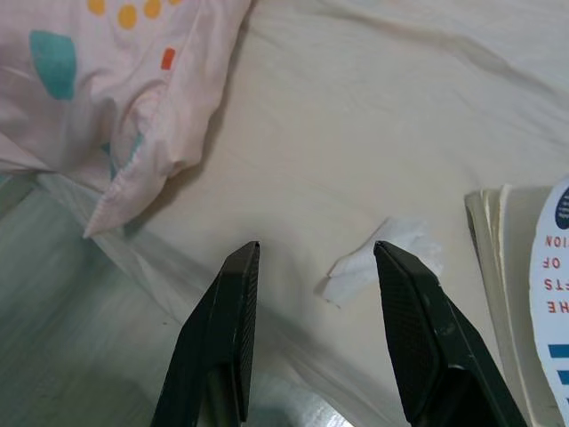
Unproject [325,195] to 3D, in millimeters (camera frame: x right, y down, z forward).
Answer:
(36, -14, 326)

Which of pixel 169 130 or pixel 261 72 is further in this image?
pixel 261 72

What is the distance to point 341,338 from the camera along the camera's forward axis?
28.0 cm

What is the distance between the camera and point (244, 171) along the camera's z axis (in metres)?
0.345

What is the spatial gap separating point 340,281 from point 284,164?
12.5cm

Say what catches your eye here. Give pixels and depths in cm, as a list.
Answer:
- crumpled tissue (357, 269): 28.5 cm

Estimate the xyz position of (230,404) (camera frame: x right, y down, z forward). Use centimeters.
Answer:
(-1.1, 4.0, 7.3)

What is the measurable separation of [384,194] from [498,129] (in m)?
0.133

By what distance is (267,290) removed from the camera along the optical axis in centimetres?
29.9

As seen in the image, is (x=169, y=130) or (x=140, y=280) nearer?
(x=169, y=130)

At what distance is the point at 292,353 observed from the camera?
30.3 centimetres

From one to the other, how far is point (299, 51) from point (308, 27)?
3.9cm

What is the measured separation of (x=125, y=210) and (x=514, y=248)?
0.300 m

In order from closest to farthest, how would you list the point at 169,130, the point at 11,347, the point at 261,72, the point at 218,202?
the point at 169,130 → the point at 218,202 → the point at 261,72 → the point at 11,347

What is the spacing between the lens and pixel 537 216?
0.260 m

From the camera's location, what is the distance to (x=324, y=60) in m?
0.395

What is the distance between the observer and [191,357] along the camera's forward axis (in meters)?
0.068

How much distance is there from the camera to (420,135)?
13.62 inches
